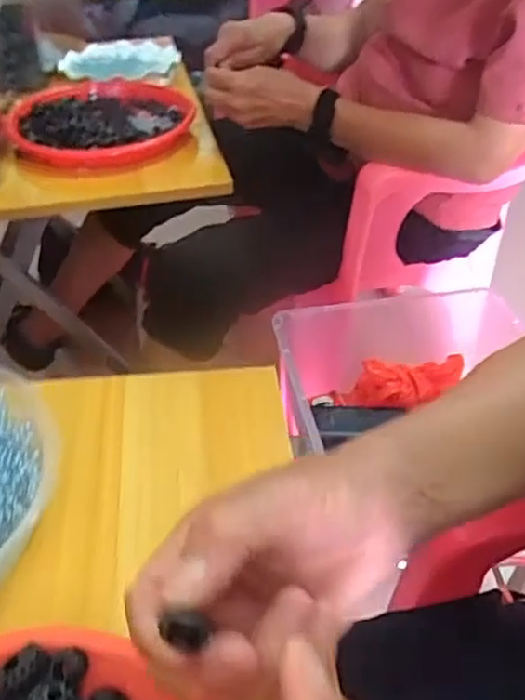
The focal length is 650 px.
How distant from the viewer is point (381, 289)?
3.071ft

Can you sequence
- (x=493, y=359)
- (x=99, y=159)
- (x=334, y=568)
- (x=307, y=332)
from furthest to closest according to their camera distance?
1. (x=307, y=332)
2. (x=99, y=159)
3. (x=493, y=359)
4. (x=334, y=568)

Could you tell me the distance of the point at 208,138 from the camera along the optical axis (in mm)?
829

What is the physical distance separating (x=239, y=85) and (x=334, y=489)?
0.626m

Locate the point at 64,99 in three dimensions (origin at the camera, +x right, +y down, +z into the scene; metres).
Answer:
(-0.269, -0.340, 0.872)

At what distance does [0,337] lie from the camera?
3.688 feet

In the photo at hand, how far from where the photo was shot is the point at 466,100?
77.4 cm

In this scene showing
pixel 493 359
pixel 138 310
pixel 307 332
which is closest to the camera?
pixel 493 359

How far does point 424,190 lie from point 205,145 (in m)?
0.282

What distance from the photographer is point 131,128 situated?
81.1cm

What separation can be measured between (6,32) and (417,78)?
68.3 cm

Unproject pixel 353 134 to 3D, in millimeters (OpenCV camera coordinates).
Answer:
(104, -247, 745)

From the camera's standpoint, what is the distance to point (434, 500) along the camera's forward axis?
30.9 cm

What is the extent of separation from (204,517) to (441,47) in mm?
692

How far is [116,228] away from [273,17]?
43.6 cm

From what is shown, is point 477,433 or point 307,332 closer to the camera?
point 477,433

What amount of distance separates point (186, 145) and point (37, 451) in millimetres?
543

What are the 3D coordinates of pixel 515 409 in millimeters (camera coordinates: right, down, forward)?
(143, 34, 370)

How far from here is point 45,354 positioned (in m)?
1.175

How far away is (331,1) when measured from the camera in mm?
1474

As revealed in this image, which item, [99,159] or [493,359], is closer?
[493,359]

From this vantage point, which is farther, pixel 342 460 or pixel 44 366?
pixel 44 366

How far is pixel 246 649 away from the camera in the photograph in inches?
8.48
